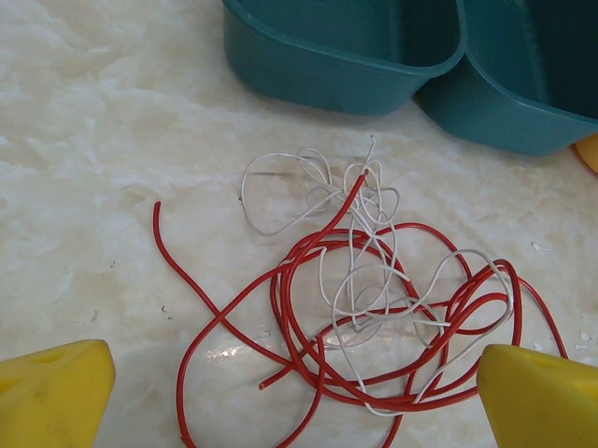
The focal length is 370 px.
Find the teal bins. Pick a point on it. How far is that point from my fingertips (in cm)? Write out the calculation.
Where the fingertips would meet: at (295, 361), depth ≈ 9.4 cm
Teal bins: at (327, 83), depth ≈ 23.1 cm
Forward = object depth - fingertip depth = 23.1 - 9.4 = 13.7 cm
Right of the fingertips ≈ 2.1 cm
Down from the fingertips ≈ -12.5 cm
Total distance = √(forward² + right² + down²) = √(13.7² + 2.1² + (-12.5)²) = 18.7 cm
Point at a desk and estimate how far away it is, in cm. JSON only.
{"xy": [93, 140], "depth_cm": 21.8}
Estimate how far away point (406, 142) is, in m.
0.287
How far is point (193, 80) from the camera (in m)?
0.251
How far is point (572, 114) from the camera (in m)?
0.248
